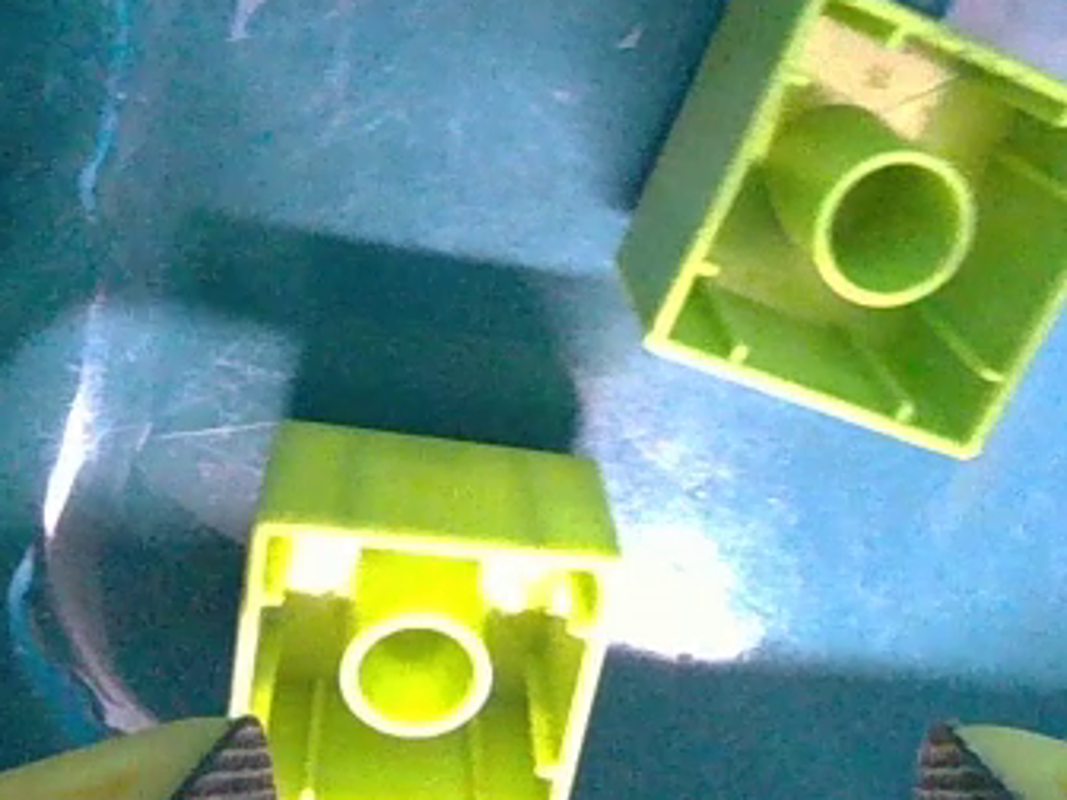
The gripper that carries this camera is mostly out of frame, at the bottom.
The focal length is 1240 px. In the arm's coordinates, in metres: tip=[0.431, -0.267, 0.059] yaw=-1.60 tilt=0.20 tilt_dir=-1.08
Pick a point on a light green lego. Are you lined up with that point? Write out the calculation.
Light green lego: at (878, 204)
Spot straight below the gripper: (558, 630)
Gap right in the image ~ 0.029 m
Gap up in the image ~ 0.037 m
Image right, in the arm's axes = (cos(yaw), sin(yaw)) = (cos(-1.60), sin(-1.60)) = (-0.029, -1.000)
Image up, in the arm's axes = (-sin(yaw), cos(yaw)) = (1.000, -0.029)
Move = gap right * image right + gap up * image up = 0.029 * (-0.029, -1.000) + 0.037 * (1.000, -0.029) = (0.036, -0.030) m
New position = tip + move = (0.431, -0.267) + (0.036, -0.030) = (0.467, -0.297) m
Distance to move = sqrt(0.036**2 + (-0.030)**2) = 0.047 m
Lined up (within 0.02 m)? 0.047 >= 0.02, so no
